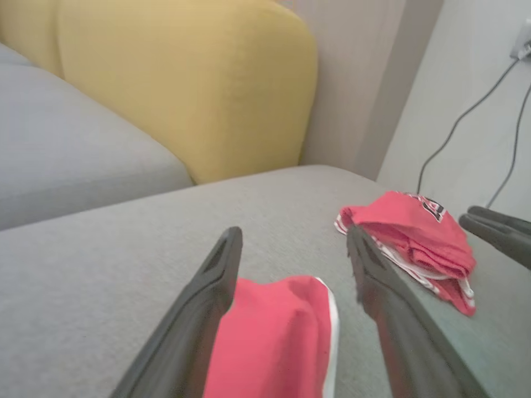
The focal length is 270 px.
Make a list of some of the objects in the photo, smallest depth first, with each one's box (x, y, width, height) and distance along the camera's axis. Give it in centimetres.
red cloth: [336, 191, 140, 125], 31.5 cm
yellow cushion: [58, 0, 259, 184], 53.9 cm

